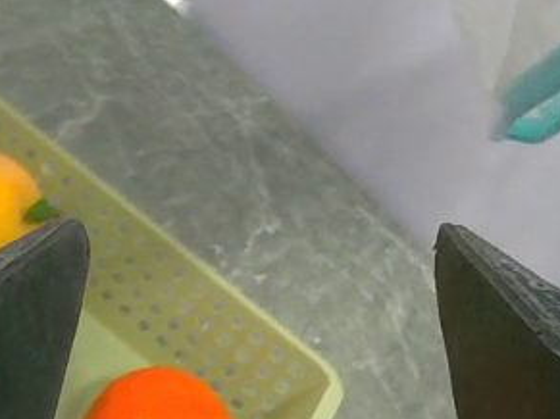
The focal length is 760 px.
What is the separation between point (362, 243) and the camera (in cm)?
75.3

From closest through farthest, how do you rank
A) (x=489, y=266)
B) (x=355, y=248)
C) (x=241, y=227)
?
1. (x=489, y=266)
2. (x=241, y=227)
3. (x=355, y=248)

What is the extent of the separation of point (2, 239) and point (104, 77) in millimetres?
342

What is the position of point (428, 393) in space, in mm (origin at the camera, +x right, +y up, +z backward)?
(121, -149, -626)

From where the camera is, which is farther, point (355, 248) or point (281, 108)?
point (281, 108)

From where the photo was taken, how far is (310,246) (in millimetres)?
695

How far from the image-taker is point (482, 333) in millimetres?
120

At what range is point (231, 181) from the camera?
0.70m

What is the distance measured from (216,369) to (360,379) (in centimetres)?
16.6

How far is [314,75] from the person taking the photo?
91.0 cm

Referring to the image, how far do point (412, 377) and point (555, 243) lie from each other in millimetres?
262

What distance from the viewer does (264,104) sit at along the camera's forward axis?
86.9 cm

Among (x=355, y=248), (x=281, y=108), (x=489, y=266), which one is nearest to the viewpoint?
(x=489, y=266)

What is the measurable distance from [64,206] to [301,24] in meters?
0.53

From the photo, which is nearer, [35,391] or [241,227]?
[35,391]

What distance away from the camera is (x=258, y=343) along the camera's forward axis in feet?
1.47

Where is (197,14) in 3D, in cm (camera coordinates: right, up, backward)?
(-11.0, 26.1, -99.1)

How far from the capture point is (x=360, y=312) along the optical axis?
660 millimetres

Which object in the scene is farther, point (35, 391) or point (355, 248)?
point (355, 248)

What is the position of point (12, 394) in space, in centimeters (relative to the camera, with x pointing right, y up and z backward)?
(-4.1, -2.8, -11.7)

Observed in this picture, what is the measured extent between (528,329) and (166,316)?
1.255ft

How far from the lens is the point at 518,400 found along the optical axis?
102 mm

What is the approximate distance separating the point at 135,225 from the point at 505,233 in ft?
1.61
